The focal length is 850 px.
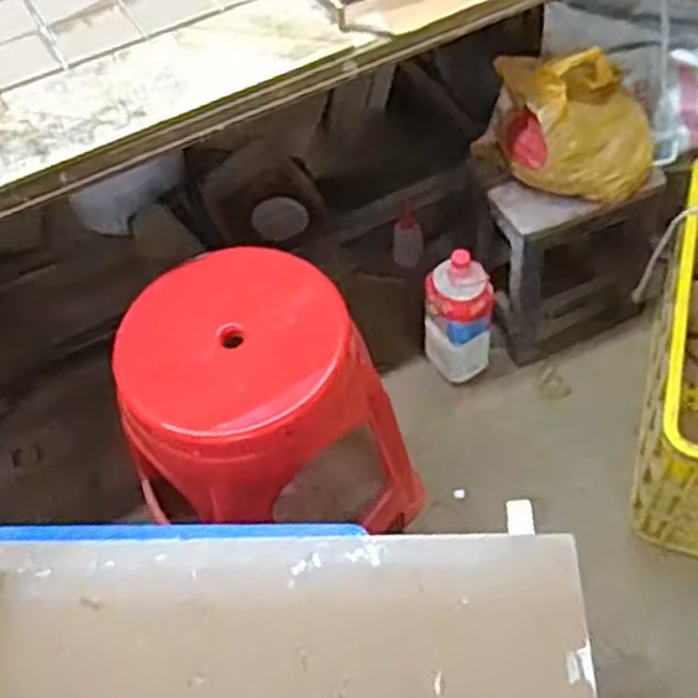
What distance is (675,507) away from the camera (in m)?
1.258

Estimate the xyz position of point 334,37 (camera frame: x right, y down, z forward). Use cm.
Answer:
(-1.9, -40.0, 105.8)

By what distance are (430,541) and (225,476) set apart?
0.279m

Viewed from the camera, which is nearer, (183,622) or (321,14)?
(183,622)

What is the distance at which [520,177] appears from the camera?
52.31 inches

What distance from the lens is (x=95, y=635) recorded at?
910mm

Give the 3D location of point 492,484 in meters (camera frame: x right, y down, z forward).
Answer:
(0.255, 0.239, 1.520)

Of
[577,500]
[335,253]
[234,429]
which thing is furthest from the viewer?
[335,253]

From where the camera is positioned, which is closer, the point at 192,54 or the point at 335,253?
the point at 192,54

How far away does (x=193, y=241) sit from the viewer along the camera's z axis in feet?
5.801

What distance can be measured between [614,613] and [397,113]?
105.8 centimetres

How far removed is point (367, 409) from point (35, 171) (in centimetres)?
51.1

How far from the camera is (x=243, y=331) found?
1099 millimetres

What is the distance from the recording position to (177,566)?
0.940 metres

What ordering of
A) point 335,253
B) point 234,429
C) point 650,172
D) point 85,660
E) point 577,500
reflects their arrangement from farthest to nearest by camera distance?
point 335,253
point 577,500
point 650,172
point 234,429
point 85,660

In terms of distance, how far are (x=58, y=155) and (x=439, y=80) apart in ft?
3.182

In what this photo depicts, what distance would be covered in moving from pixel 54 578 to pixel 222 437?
235mm

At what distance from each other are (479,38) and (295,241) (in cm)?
56.9

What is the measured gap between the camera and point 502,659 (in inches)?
33.63

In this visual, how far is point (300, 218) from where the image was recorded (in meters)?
1.792

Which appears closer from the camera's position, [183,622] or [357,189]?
[183,622]

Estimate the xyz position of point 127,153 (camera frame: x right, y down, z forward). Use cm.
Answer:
(-26.6, -23.6, 101.3)

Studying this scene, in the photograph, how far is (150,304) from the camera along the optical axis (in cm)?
112.6
